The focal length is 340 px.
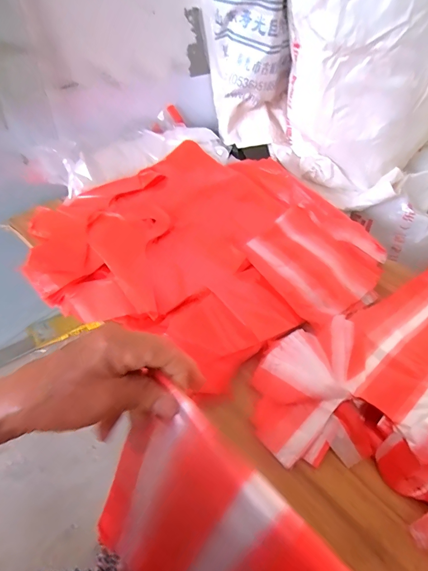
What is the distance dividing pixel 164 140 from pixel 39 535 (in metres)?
0.88

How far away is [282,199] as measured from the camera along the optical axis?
2.257ft

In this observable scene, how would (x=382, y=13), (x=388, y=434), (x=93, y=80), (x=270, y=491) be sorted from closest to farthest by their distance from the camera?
1. (x=270, y=491)
2. (x=388, y=434)
3. (x=382, y=13)
4. (x=93, y=80)

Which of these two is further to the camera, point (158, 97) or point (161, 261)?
point (158, 97)

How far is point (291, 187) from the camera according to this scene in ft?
2.31

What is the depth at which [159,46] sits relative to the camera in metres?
0.68

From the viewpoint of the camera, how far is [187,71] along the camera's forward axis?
748 millimetres

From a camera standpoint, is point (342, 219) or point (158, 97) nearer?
point (342, 219)

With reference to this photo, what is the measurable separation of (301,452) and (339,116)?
61.2 centimetres

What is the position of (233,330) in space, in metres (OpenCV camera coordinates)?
(0.029, 0.066, 0.500)

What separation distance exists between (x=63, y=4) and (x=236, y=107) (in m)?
0.36

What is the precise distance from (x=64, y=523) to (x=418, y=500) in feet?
2.29

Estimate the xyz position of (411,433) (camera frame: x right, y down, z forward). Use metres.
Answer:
(0.223, 0.167, 0.388)

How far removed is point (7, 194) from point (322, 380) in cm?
79.5

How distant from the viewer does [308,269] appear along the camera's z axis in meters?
0.59

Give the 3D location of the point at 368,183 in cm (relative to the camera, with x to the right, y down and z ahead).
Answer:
(35.1, -23.2, 78.4)

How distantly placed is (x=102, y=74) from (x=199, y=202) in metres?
0.30

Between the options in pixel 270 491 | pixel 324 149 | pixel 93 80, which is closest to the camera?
pixel 270 491

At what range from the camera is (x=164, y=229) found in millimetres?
607

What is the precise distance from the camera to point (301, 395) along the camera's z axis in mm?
451

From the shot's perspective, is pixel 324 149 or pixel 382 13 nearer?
pixel 382 13

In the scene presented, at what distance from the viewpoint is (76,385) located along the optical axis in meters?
0.21

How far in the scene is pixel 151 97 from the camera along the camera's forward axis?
74.0 centimetres
